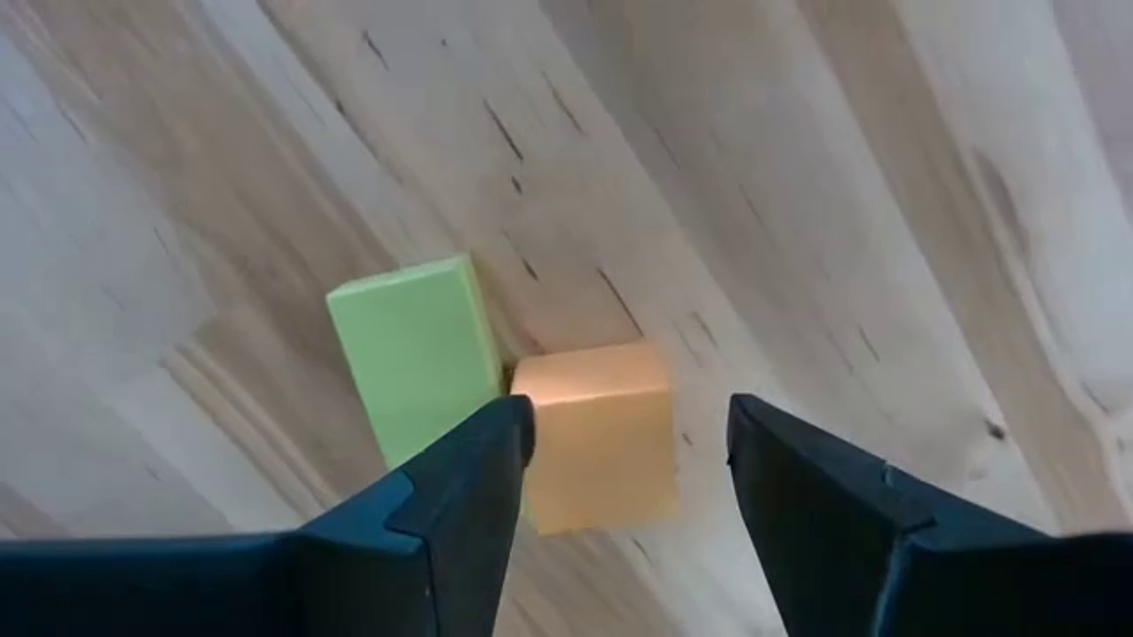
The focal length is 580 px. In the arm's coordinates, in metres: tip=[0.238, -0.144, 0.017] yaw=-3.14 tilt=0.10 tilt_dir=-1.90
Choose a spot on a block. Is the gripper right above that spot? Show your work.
Block: at (599, 483)
Going straight down, the gripper lands at: (628, 397)
Offset right in the image ≈ -0.005 m
Offset up in the image ≈ -0.019 m
Image right, in the arm's axes = (cos(yaw), sin(yaw)) = (cos(-3.14), sin(-3.14)) = (-1.000, -0.002)
Image up, in the arm's axes = (-sin(yaw), cos(yaw)) = (0.002, -1.000)
Move = offset right · image right + offset up · image up = -0.005 · (-1.000, -0.002) + (-0.019) · (0.002, -1.000) = (0.005, 0.019) m
Goal = tip + move = (0.238, -0.144) + (0.005, 0.019) = (0.243, -0.125) m
Distance to move = √(0.005² + 0.019²) = 0.01965 m
Lined up (within 0.02 m)? 0.01965 < 0.02, so yes
